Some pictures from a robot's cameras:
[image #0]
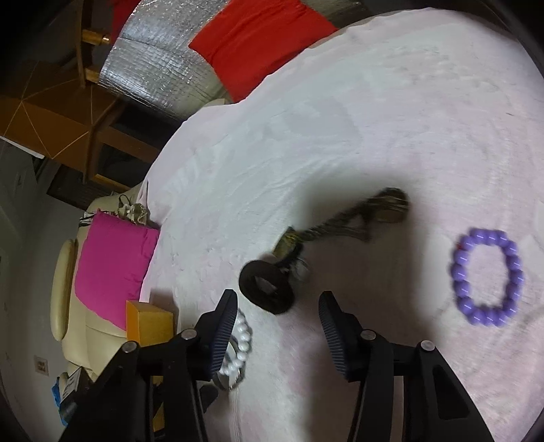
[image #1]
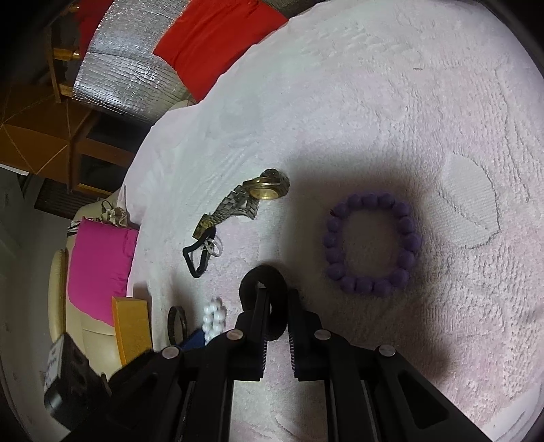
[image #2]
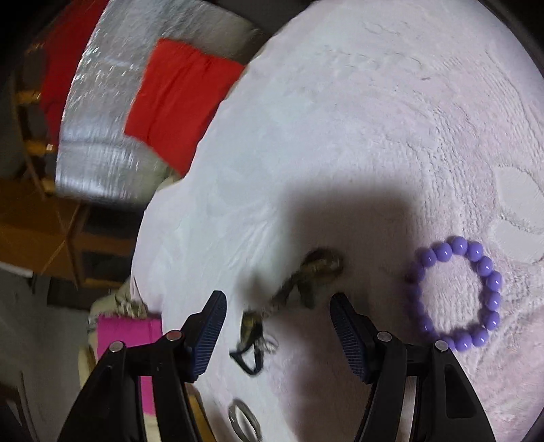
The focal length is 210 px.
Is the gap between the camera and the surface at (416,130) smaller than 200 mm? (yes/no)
Yes
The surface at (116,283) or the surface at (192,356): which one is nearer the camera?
surface at (192,356)
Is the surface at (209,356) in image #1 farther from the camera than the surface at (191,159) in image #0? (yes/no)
No
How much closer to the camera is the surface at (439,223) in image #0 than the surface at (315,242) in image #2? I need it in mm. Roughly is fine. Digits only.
40
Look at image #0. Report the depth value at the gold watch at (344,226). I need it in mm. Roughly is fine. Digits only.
137
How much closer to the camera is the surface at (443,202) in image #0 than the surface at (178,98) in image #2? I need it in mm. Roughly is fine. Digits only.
380
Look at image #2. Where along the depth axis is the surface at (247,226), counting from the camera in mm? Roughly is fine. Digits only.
204
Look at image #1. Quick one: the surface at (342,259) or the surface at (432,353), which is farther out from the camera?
surface at (342,259)
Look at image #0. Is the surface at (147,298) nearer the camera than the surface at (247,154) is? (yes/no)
No
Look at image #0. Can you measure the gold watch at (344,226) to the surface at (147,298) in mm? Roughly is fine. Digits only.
557
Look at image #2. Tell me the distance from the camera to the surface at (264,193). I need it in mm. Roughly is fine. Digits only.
191
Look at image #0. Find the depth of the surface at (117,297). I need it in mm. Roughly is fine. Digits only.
527
